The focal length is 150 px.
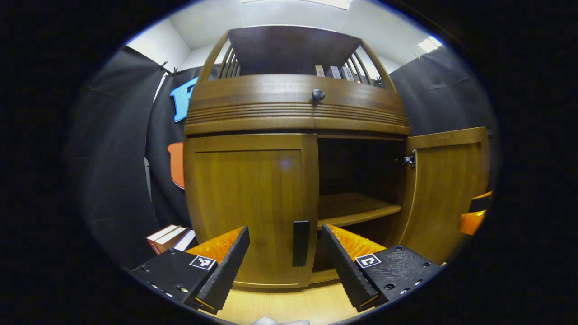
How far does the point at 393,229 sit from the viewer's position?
308mm

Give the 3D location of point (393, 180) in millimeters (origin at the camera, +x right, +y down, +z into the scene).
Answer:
(314, 52, 342)

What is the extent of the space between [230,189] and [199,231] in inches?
5.70

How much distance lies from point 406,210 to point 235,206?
419 mm

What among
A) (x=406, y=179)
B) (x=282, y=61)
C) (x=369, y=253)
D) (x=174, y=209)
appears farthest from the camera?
(x=174, y=209)

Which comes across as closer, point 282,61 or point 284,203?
point 284,203

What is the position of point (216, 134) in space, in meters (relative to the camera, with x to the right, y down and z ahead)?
(-0.133, -0.067, 0.246)

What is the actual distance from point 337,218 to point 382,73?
0.523m

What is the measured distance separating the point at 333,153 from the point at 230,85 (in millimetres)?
512

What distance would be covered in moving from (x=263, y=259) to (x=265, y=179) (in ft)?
0.715

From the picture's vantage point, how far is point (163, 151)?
0.597 metres

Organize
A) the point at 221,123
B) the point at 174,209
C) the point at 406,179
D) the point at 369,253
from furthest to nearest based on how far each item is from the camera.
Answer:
1. the point at 174,209
2. the point at 406,179
3. the point at 221,123
4. the point at 369,253

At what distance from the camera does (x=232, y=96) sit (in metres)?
0.247

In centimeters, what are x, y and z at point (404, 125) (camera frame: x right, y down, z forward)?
(31.4, -11.9, 27.6)

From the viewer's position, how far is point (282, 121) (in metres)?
0.252

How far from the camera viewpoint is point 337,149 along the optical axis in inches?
24.23

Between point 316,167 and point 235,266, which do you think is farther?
point 316,167

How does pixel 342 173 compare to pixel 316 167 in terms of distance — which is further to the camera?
pixel 342 173

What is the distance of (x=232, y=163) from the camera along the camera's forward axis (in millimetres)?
247

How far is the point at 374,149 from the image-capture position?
1.452 ft

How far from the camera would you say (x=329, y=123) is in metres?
0.258

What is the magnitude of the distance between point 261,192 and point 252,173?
0.042 metres

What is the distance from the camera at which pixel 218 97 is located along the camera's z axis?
24.5cm
